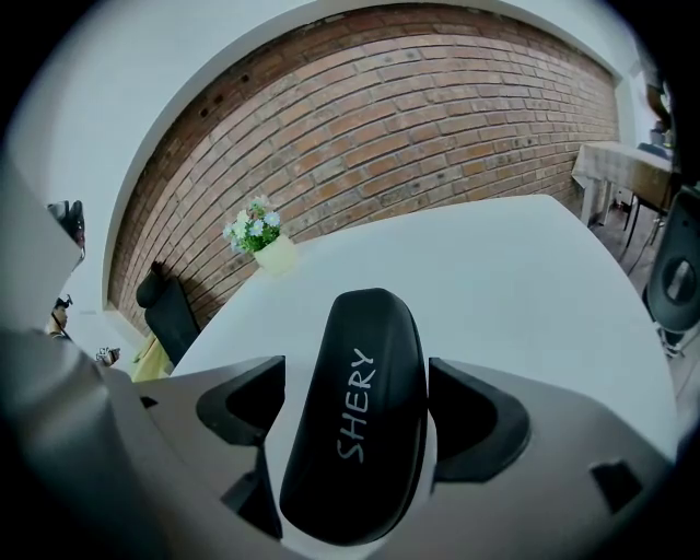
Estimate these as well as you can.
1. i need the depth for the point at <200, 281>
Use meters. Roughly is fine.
The depth is 0.74 m.
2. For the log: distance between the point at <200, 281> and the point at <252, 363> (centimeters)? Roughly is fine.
The distance is about 101 cm.
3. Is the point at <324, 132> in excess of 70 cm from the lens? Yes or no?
No.
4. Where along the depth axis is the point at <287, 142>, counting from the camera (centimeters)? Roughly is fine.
Estimated at 44 cm.
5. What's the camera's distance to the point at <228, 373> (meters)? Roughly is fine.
The camera is 0.06 m from the point at <228, 373>.
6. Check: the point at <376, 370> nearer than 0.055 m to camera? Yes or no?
No.
